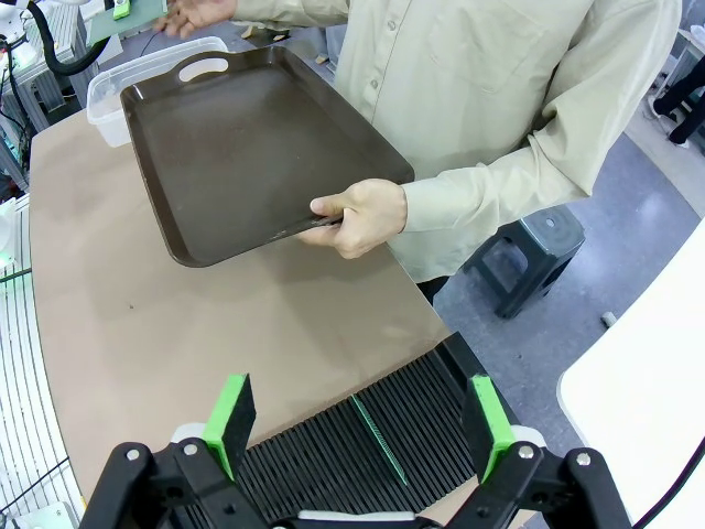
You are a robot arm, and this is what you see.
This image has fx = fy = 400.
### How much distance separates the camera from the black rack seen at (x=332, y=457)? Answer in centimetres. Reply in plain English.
Its depth is about 46.1 cm.

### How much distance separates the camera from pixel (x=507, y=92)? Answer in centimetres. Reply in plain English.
Its depth is about 42.1 cm.

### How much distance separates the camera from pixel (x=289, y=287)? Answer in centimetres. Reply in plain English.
Its depth is about 58.9 cm.

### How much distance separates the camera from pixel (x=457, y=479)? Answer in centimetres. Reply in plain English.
Its depth is about 45.4 cm.

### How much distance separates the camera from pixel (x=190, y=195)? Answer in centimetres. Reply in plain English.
Its depth is about 43.3 cm.

